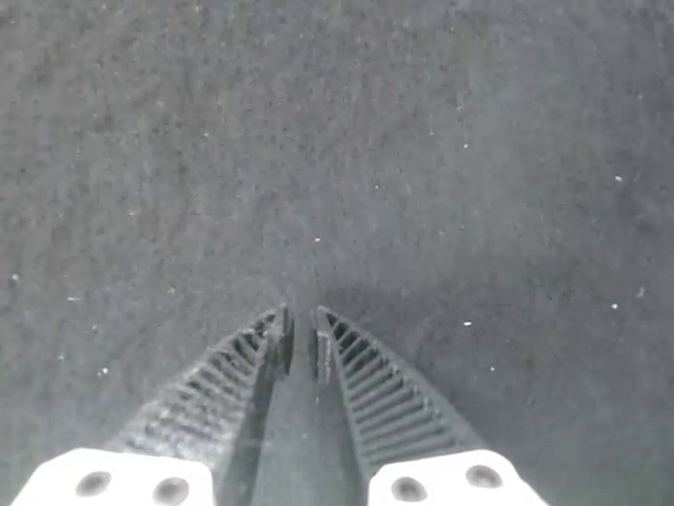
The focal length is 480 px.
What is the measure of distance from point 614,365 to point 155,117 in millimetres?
155

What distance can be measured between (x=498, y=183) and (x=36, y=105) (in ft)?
0.481

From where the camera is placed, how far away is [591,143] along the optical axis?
146mm

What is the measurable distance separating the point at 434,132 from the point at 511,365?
0.073 metres

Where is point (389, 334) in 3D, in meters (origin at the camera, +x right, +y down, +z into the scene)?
(0.017, 0.025, 0.136)

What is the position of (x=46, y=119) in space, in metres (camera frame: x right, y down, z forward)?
(-0.089, -0.040, 0.150)

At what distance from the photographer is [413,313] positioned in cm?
13.7

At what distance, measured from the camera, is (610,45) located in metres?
0.148

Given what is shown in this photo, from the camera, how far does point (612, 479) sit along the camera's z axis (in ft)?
0.437

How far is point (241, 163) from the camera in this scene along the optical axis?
0.482 feet

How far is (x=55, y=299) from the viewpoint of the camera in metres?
0.144

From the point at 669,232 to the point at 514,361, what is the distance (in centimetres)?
6.3

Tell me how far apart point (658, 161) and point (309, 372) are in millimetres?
123

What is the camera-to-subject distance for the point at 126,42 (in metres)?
0.152

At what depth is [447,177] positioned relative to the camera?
0.146 m

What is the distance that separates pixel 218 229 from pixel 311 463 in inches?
2.85

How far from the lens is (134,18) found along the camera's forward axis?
0.153 meters

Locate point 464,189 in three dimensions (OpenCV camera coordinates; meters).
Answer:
(0.041, -0.018, 0.146)
